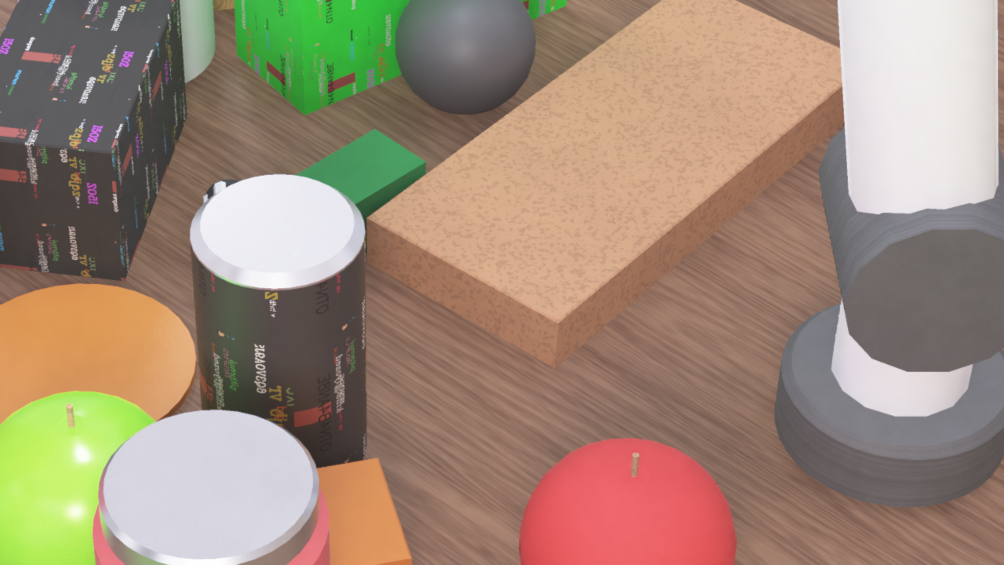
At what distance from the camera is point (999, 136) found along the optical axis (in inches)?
47.38

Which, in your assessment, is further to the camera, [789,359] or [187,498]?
[789,359]

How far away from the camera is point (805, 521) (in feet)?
3.309

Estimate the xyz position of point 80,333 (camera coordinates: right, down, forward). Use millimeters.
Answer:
(-180, 22, 1073)

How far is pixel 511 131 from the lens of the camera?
1.150m

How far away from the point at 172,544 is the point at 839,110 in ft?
1.566

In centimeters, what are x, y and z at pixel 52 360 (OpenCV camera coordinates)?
(-19.0, 3.3, 106.0)

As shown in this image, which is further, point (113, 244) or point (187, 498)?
point (113, 244)

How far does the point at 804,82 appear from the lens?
3.888 ft

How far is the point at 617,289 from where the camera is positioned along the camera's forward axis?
108.6 cm

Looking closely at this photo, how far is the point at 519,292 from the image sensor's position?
3.499 ft

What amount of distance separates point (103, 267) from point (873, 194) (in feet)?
1.156

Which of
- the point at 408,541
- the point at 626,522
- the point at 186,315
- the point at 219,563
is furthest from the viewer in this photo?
the point at 186,315

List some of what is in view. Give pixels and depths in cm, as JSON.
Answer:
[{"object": "box", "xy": [612, 173], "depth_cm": 112.9}]

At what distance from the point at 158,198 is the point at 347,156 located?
0.305 ft

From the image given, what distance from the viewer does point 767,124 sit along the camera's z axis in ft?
3.805

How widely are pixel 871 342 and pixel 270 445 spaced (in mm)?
240

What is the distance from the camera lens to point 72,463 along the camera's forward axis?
921 mm
